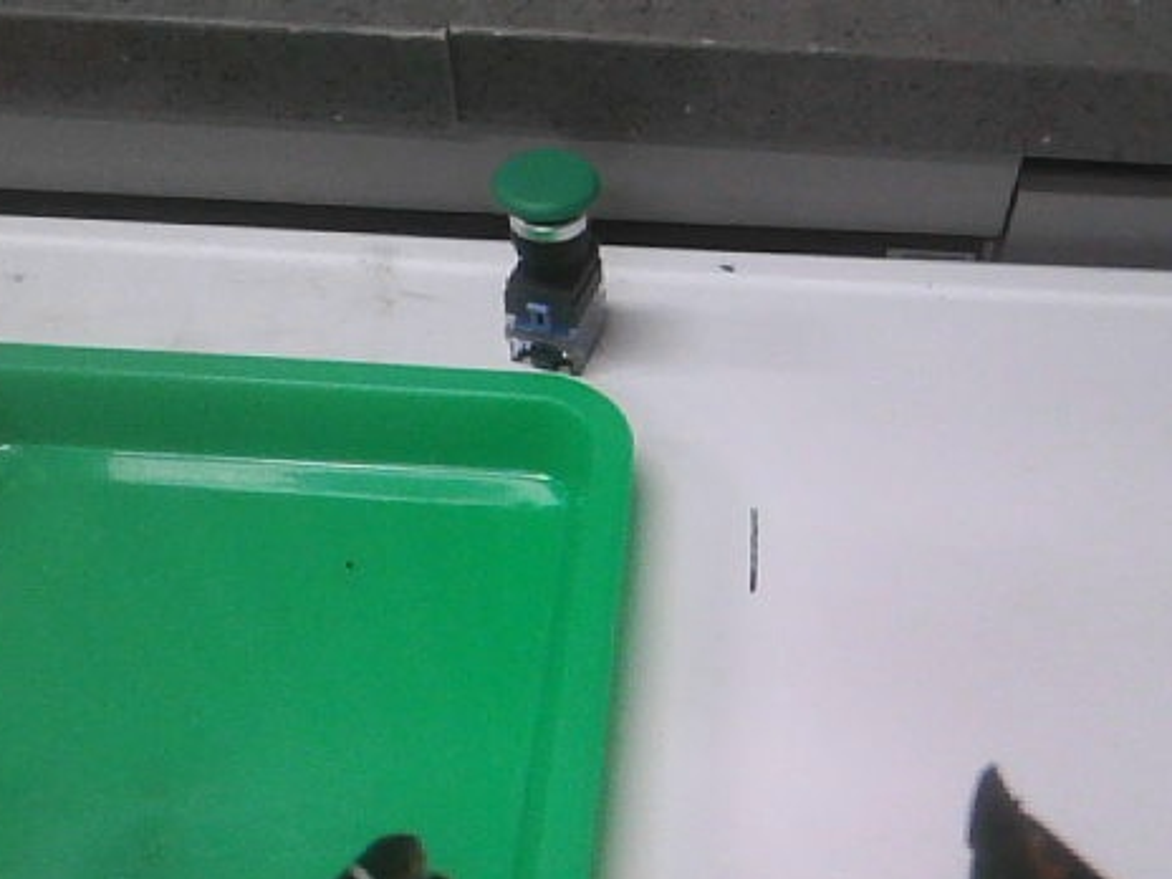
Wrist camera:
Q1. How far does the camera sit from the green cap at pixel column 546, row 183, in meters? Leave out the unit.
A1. 0.439

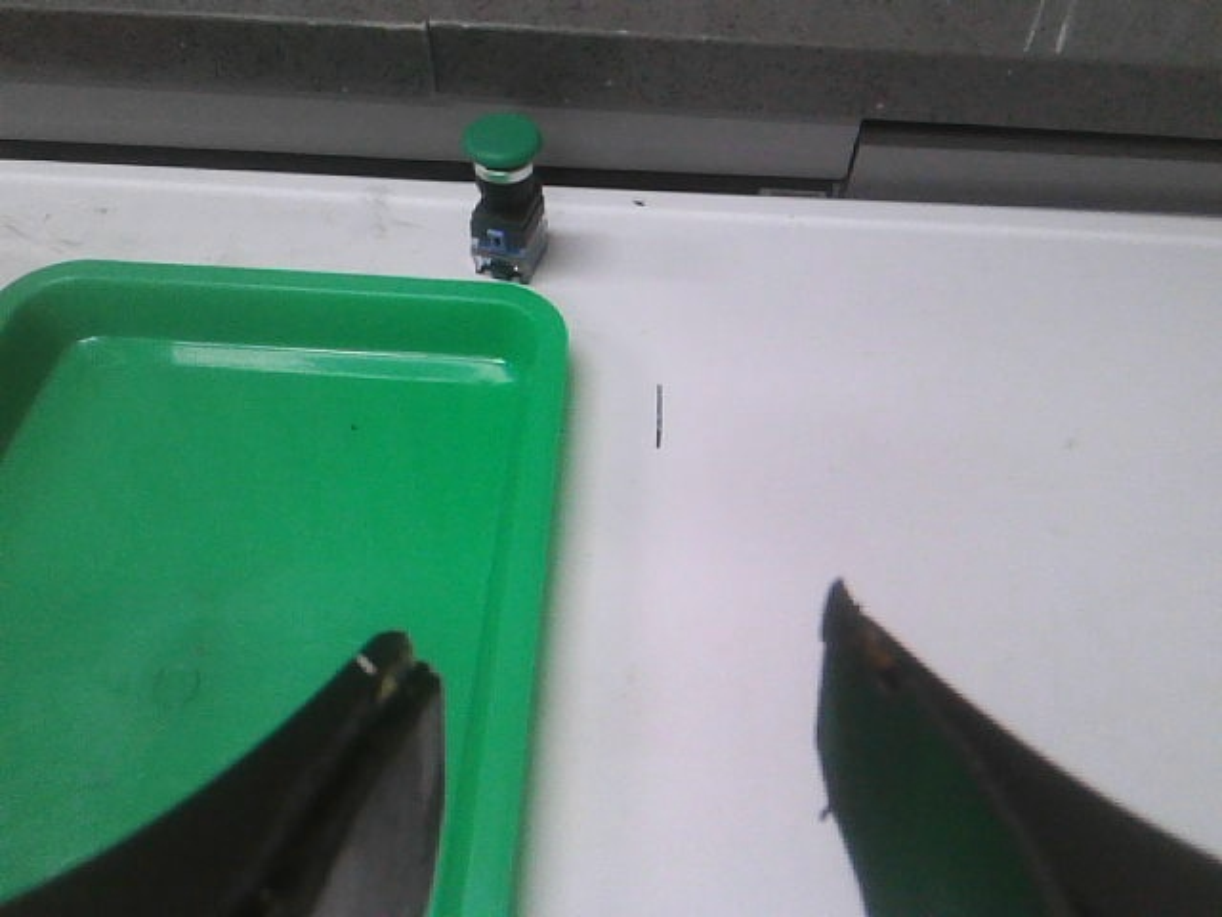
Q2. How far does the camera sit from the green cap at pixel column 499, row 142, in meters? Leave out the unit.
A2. 0.438

